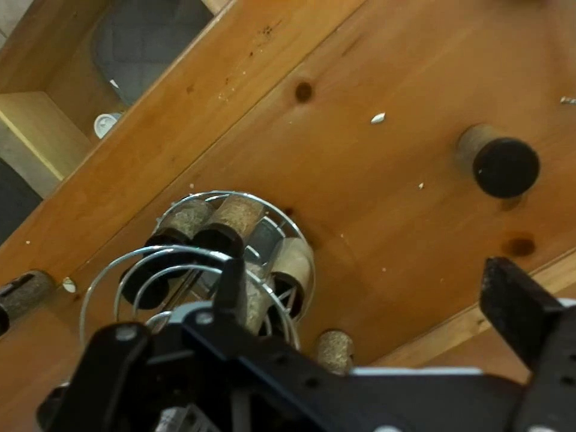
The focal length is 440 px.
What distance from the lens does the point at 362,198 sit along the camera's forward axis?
17.64 inches

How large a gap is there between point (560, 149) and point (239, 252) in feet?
0.987

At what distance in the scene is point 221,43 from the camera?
1.367 ft

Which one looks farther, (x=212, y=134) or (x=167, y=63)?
(x=167, y=63)

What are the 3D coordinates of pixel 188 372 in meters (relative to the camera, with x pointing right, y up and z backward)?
(-0.026, -0.041, -0.113)

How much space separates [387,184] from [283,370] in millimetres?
368

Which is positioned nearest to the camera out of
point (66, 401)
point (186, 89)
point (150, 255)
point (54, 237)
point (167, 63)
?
point (66, 401)

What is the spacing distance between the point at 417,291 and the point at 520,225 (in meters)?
0.121

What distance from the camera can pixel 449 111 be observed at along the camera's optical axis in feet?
1.324

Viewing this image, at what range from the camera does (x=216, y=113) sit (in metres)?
0.441

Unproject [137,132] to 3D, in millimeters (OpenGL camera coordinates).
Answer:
(-159, 88, -463)

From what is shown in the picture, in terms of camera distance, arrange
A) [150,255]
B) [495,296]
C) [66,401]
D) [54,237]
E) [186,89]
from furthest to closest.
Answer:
[54,237], [186,89], [150,255], [495,296], [66,401]

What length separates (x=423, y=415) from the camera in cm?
8.5

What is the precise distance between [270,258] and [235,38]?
21.8cm

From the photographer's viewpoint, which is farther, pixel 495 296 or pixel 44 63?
pixel 44 63

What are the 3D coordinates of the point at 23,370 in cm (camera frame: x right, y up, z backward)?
(-37.6, -22.0, -62.1)

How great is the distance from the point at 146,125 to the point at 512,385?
1.425ft

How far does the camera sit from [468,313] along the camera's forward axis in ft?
1.518

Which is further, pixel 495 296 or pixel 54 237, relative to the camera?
pixel 54 237

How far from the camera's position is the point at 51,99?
0.742 meters

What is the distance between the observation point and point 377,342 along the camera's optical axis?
505mm

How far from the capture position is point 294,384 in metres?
0.085

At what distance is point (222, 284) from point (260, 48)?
327mm
